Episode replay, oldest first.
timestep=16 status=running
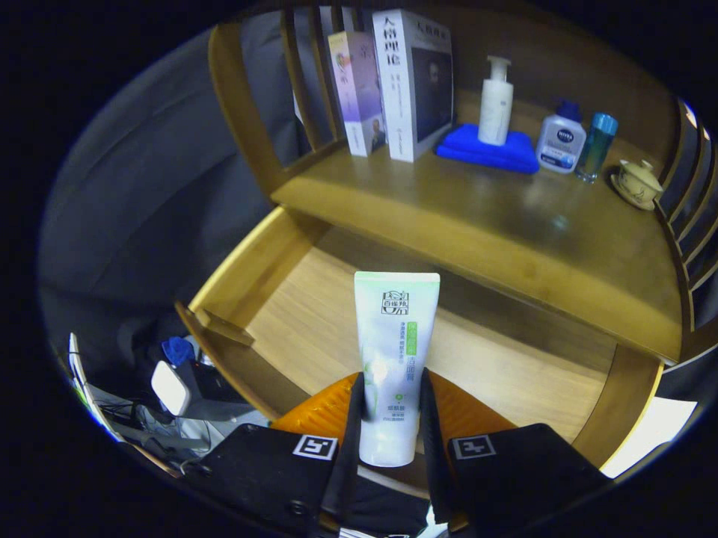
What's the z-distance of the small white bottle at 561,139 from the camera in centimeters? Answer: roughly 18.5 centimeters
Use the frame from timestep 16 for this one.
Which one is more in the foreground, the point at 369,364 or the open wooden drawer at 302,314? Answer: the point at 369,364
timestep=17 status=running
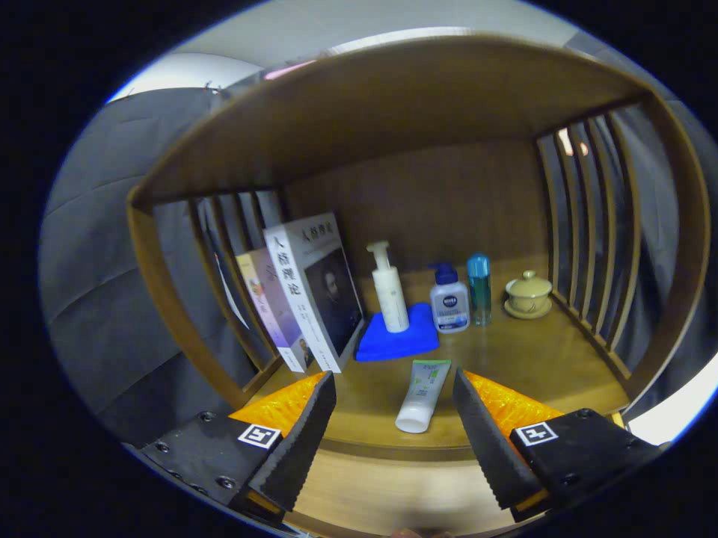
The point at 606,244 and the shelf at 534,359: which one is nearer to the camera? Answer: the point at 606,244
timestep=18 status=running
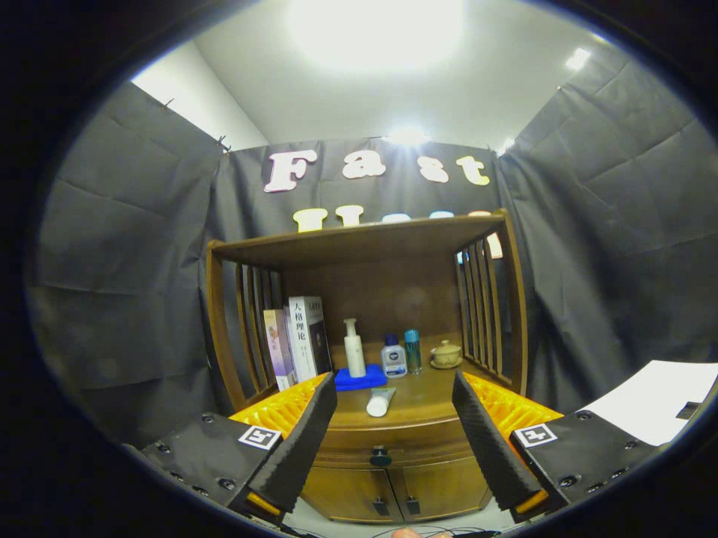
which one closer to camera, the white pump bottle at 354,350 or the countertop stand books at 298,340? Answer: the countertop stand books
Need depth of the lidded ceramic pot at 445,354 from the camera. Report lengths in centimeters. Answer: roughly 56.0 centimeters
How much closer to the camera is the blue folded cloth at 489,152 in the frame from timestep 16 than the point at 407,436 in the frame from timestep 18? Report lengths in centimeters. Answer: 6.8 centimeters
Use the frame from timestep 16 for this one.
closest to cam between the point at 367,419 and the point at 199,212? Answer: the point at 367,419
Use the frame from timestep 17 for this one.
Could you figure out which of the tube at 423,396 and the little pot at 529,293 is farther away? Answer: the little pot
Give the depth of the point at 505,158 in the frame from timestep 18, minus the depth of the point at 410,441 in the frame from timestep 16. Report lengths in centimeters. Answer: 125.2 centimeters
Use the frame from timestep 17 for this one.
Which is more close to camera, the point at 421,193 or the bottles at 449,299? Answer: the bottles at 449,299
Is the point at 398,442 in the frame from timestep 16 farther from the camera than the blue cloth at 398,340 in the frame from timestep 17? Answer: no
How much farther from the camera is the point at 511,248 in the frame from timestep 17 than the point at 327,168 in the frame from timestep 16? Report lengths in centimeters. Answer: 9.0 centimeters
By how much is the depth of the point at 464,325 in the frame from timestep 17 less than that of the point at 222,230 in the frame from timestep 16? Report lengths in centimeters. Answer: 39.6 centimeters
